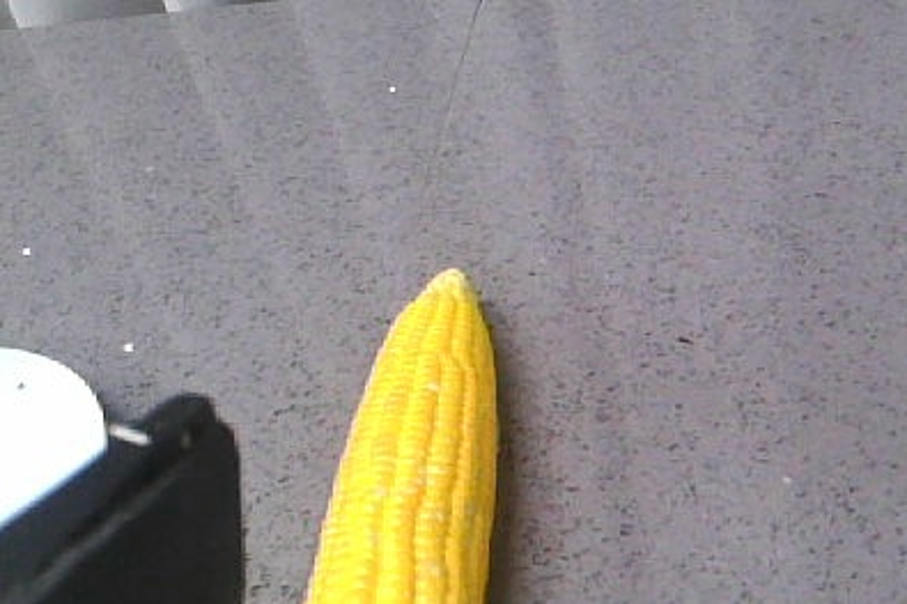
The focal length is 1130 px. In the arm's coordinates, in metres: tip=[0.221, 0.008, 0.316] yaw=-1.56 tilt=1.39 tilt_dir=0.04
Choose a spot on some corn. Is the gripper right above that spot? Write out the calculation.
Corn: at (407, 522)
Going straight down, the gripper lands: below the picture
Gap right in the picture ≈ -0.079 m
Gap up in the picture ≈ 0.132 m
Picture right, in the arm's axes = (cos(yaw), sin(yaw)) = (cos(-1.56), sin(-1.56)) = (0.011, -1.000)
Picture up, in the arm's axes = (-sin(yaw), cos(yaw)) = (1.000, 0.011)
Move = gap right × picture right + gap up × picture up = -0.079 × (0.011, -1.000) + 0.132 × (1.000, 0.011) = (0.131, 0.080) m
Goal = tip + move = (0.221, 0.008) + (0.131, 0.080) = (0.352, 0.088) m
Distance to move = √(0.131² + 0.080²) = 0.153 m
Lined up (within 0.02 m)? 0.153 ≥ 0.02, so no
